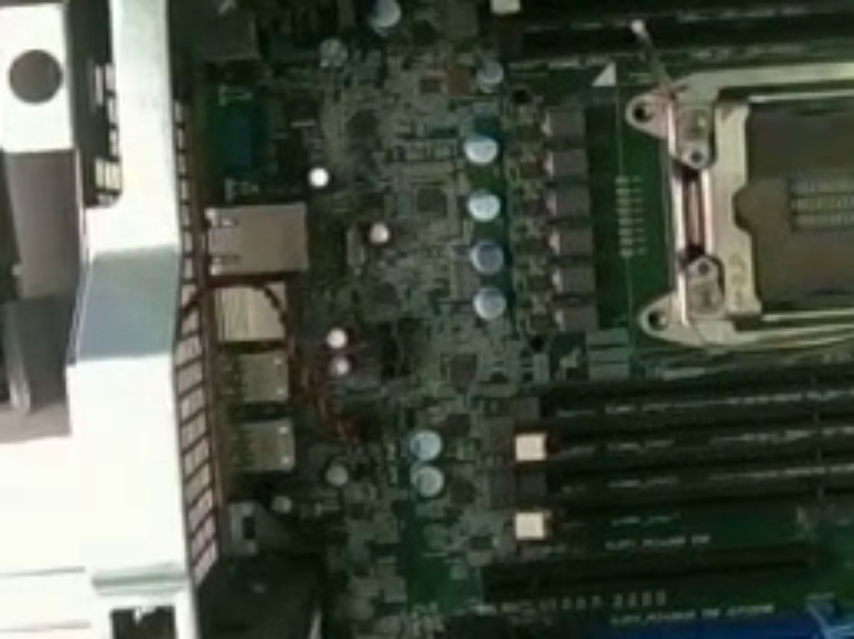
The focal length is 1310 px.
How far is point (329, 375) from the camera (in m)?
0.351
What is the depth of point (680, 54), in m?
0.353
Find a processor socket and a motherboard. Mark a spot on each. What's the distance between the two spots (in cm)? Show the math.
Processor socket: pixel (822, 180), depth ≈ 35.3 cm
Motherboard: pixel (769, 296), depth ≈ 35.2 cm
Difference in the image plane ≈ 3.5 cm
Depth difference = 35.3 - 35.2 = 0.1 cm
Distance = √(difference in the image plane² + depth difference²) = √(3.5² + 0.1²) = 3.5 cm
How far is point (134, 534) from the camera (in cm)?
20.4
